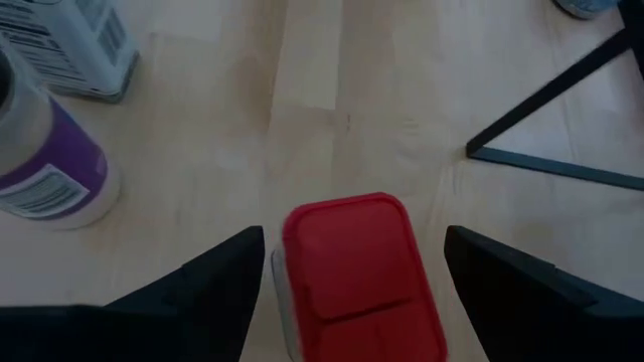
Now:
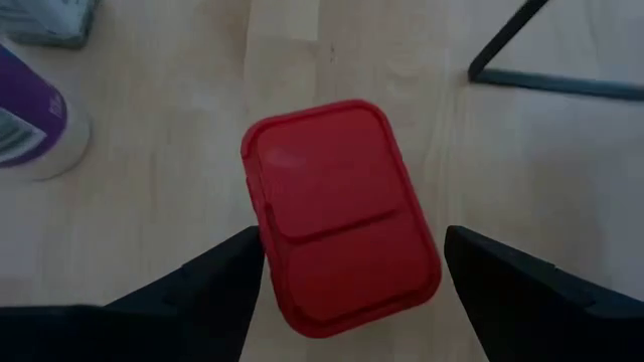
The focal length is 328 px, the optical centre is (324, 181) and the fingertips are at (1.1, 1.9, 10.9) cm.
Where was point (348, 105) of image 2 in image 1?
[374, 197]
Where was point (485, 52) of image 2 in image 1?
[485, 134]
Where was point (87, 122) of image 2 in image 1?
[118, 173]
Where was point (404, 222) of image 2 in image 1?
[417, 310]
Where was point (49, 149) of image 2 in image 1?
[88, 203]
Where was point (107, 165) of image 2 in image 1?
[135, 217]
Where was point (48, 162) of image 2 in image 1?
[83, 214]
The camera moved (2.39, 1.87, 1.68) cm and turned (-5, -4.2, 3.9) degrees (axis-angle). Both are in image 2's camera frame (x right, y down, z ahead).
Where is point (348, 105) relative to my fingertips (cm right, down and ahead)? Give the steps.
Match in image 1: (374, 197)
Lens distortion: small
Without the rotation = (374, 197) rotated by (5, 4.2, -3.9) degrees = (399, 164)
Shift in y = 164 − 105 = 59 px
Pixels from centre = 164 − 181 = -17 px
Depth = (focal length × move down − pixels from centre × move ahead) ÷ shift = (328 × 1.87 − (-17) × 1.68) ÷ 59 = (613.36 − (-28.56)) ÷ 59 = 641.92 ÷ 59 = 10.9 cm
Right of the camera = (x − centre x) × depth ÷ focal length = (348 − 324) × 10.9 ÷ 328 = 0.8 cm
Down from the camera = (y − centre y) × depth ÷ focal length = (105 − 181) × 10.9 ÷ 328 = -2.5 cm
Offset = (right, down, depth) − fingertips = (0.8, -2.5, 10.9) − (1.1, 1.9, 10.9) = (-0.3, -4.4, 0.0) cm
Between the fingers? no
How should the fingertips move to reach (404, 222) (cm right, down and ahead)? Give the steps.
Match in image 1: (417, 310)
Lens distortion: small
Without the rotation = (417, 310) rotated by (5, 4.2, -3.9) degrees = (448, 273)
Shift in y = 273 − 222 = 51 px
Pixels from centre = 273 − 181 = 92 px
Depth = (focal length × move down − pixels from centre × move ahead) ÷ shift = (328 × 1.87 − 92 × 1.68) ÷ 51 = (613.36 − 154.56) ÷ 51 = 458.8 ÷ 51 = 9.0 cm
Right of the camera = (x − centre x) × depth ÷ focal length = (404 − 324) × 9.0 ÷ 328 = 2.2 cm
Down from the camera = (y − centre y) × depth ÷ focal length = (222 − 181) × 9.0 ÷ 328 = 1.1 cm
Offset = (right, down, depth) − fingertips = (2.2, 1.1, 9.0) − (1.1, 1.9, 10.9) = (1.1, -0.8, -1.9) cm
Between the fingers? maybe
